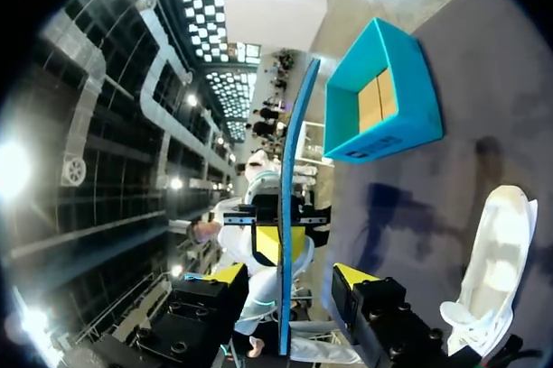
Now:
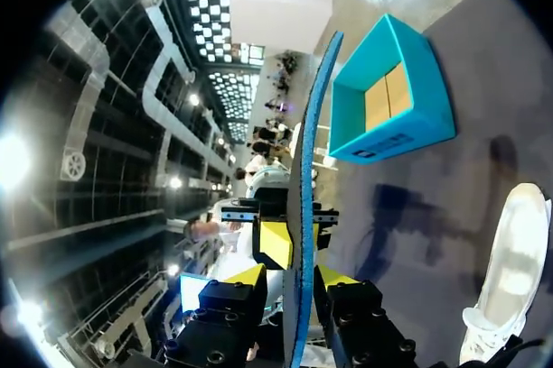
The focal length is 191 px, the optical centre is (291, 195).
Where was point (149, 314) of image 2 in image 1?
[154, 315]
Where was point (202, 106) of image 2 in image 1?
[201, 107]
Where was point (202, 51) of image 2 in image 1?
[199, 52]
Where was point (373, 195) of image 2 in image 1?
[367, 193]
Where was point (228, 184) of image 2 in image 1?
[228, 183]
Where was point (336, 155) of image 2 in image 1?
[331, 156]
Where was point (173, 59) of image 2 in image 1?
[170, 60]
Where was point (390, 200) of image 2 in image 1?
[383, 198]
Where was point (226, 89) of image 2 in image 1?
[223, 89]
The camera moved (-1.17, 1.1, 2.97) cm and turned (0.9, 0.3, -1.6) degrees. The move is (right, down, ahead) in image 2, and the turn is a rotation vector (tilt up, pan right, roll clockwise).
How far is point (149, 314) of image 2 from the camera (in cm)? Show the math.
In image 1: (154, 315)
Lens distortion: too large to triangulate
Depth: about 403.4 cm
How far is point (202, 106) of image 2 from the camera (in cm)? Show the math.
In image 1: (201, 107)
Lens distortion: too large to triangulate
Depth: about 664.8 cm
